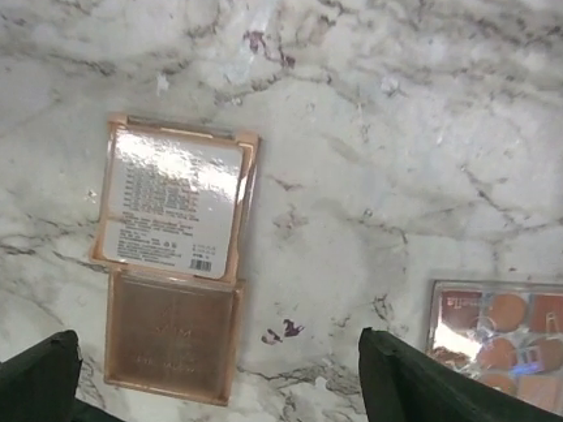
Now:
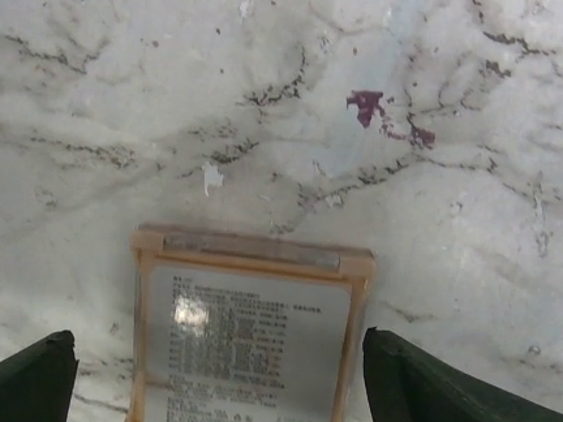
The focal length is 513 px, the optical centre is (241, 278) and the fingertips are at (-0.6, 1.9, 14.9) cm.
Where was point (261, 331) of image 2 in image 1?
[185, 179]
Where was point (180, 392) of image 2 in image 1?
[129, 225]
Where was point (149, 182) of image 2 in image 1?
[122, 86]
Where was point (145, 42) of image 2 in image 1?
out of view
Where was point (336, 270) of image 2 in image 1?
[234, 138]
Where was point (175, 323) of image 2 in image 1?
[130, 173]
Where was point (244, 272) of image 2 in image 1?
[176, 137]
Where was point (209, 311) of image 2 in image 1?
[152, 164]
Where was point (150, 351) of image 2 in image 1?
[112, 193]
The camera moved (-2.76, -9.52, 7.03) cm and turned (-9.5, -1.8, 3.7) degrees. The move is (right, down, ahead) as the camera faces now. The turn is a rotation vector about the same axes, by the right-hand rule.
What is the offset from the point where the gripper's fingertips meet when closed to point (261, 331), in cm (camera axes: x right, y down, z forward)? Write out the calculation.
In image 1: (185, 179)
Lens distortion: small
Without the rotation = (185, 179) rotated by (9.5, 1.8, -3.7) degrees = (190, 91)
Disparity in y = 91 - 331 = -240 px
Pixels from centre = 91 - 278 = -187 px
Depth = (focal length * move down - pixels from centre * move ahead) / disparity = (513 * (-9.52) - (-187) * 7.03) / (-240) = (-4883.76 - (-1314.61)) / (-240) = -3569.15 / (-240) = 14.9 cm
Right of the camera = (x - centre x) * depth / focal length = (261 - 241) * 14.9 / 513 = 0.6 cm
Down from the camera = (y - centre y) * depth / focal length = (331 - 278) * 14.9 / 513 = 1.5 cm
From the fingertips = (right, down, depth) - fingertips = (0.6, 1.5, 14.9) - (-0.6, 1.9, 14.9) = (1.2, -0.4, 0.0) cm
Would the fingertips close on that exact spot? yes
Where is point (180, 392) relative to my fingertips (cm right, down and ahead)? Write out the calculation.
In image 1: (129, 225)
Lens distortion: small
Without the rotation = (129, 225) rotated by (9.5, 1.8, -3.7) degrees = (137, 145)
Disparity in y = 145 - 392 = -247 px
Pixels from centre = 145 - 278 = -133 px
Depth = (focal length * move down - pixels from centre * move ahead) / disparity = (513 * (-9.52) - (-133) * 7.03) / (-247) = (-4883.76 - (-934.99)) / (-247) = -3948.77 / (-247) = 16.0 cm
Right of the camera = (x - centre x) * depth / focal length = (180 - 241) * 16.0 / 513 = -1.9 cm
Down from the camera = (y - centre y) * depth / focal length = (392 - 278) * 16.0 / 513 = 3.6 cm
From the fingertips = (right, down, depth) - fingertips = (-1.9, 3.6, 16.0) - (-0.6, 1.9, 14.9) = (-1.3, 1.7, 1.1) cm
Would the fingertips close on that exact spot? no
